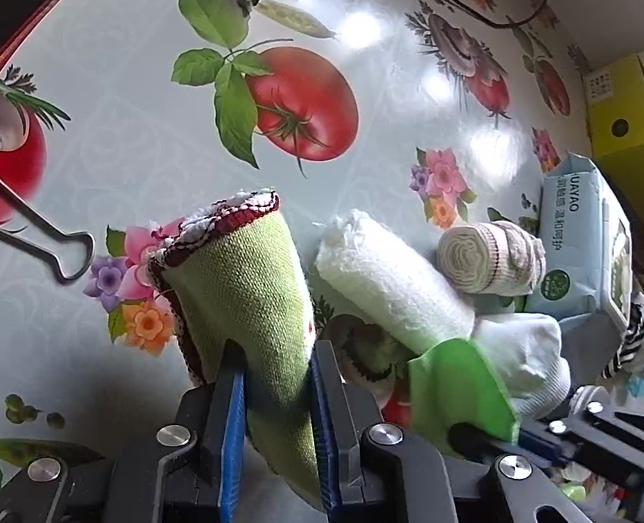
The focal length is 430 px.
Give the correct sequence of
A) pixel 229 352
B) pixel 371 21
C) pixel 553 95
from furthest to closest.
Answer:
pixel 553 95
pixel 371 21
pixel 229 352

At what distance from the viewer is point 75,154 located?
0.497ft

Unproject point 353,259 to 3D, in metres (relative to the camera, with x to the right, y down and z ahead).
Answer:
(0.014, -0.001, 0.185)

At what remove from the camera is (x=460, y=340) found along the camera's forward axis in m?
0.185

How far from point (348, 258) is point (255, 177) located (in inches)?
2.28

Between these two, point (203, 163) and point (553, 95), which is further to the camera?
point (553, 95)

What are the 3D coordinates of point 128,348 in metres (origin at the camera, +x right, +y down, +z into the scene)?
(-0.078, 0.036, 0.157)

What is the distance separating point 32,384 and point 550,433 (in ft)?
0.750

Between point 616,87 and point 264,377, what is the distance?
1.851ft

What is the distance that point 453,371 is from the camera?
18.6 centimetres

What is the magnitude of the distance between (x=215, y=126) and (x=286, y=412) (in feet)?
0.443

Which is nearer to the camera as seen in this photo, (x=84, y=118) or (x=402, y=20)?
(x=84, y=118)

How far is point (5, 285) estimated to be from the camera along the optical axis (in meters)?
0.132

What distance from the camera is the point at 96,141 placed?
0.514ft

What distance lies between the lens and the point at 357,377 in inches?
8.36

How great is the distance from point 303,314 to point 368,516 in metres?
0.055

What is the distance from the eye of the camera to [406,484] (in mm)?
68

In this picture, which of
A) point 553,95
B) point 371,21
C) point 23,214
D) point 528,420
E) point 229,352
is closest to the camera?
point 229,352

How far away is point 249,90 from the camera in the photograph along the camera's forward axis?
0.649 feet

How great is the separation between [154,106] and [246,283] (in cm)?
11.7

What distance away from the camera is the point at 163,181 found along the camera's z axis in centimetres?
17.1

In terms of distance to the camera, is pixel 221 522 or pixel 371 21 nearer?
pixel 221 522

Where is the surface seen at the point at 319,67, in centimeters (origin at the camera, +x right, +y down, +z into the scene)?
(0.1, -10.9, 22.3)
